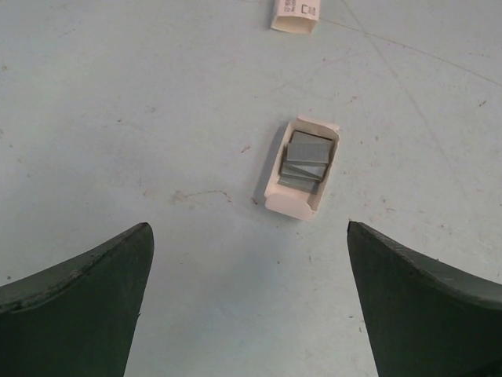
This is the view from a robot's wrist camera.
* **the small beige tray at column 292, row 202 forward distance from tips along the gripper's pointing direction:** 4.4 cm
* **fingertip-to-small beige tray at column 292, row 202 lateral offset:** 2.5 cm right
